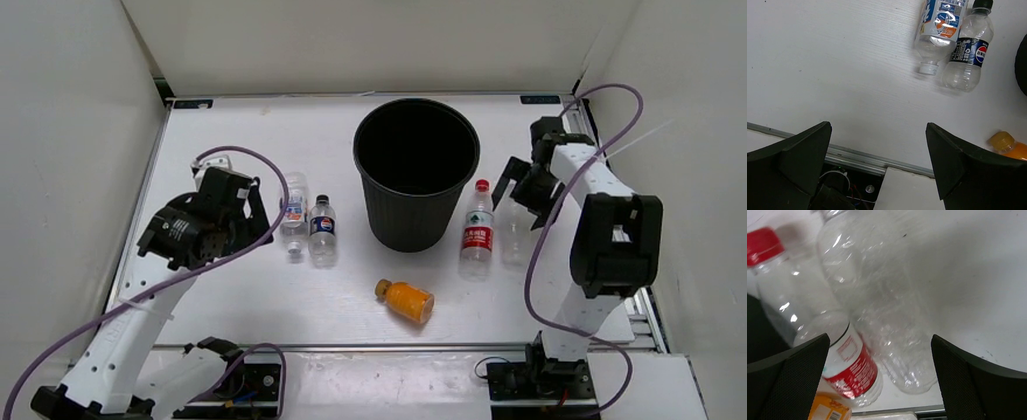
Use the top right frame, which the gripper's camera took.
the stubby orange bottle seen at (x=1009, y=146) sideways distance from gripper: Right: 25.0 cm.
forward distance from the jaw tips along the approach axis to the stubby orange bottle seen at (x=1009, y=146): 6.9 cm.
